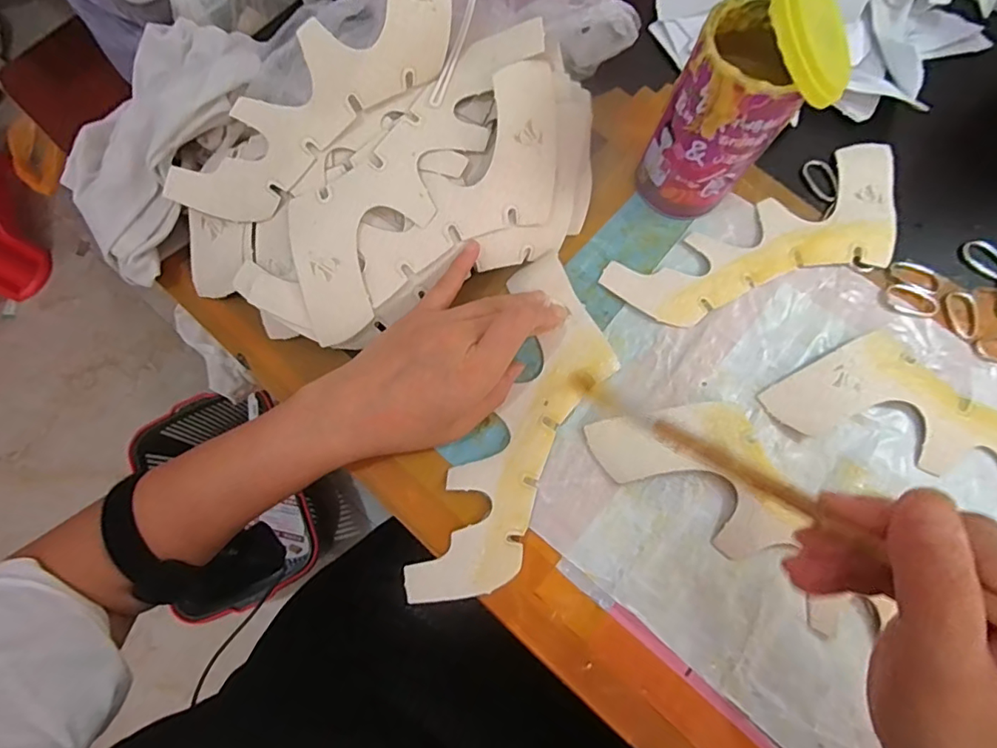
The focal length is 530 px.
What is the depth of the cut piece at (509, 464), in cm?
33.0
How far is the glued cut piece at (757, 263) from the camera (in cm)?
35.9
